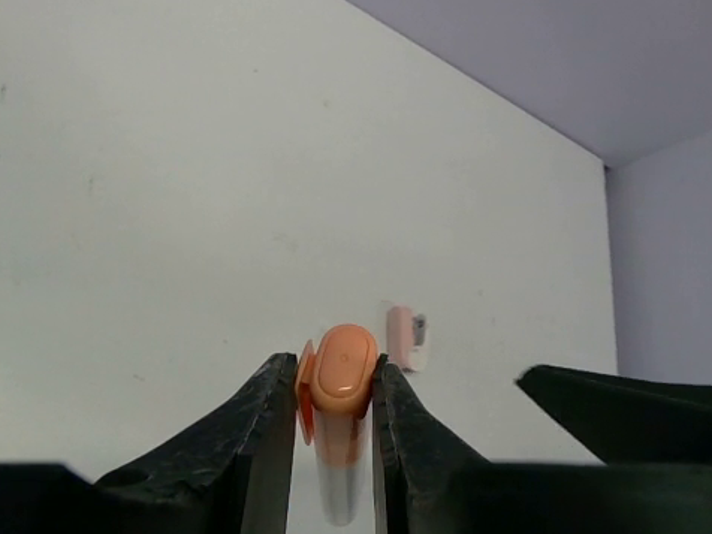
Q: distance from camera to point (80, 403), in centimeters? Just the number.
A: 41.2
Q: Judging by depth only, is point (53, 24) nearer to the viewer than point (658, 48)?
A: Yes.
Q: Find the depth of point (142, 344). (in centimeters) Just the number.
A: 44.9
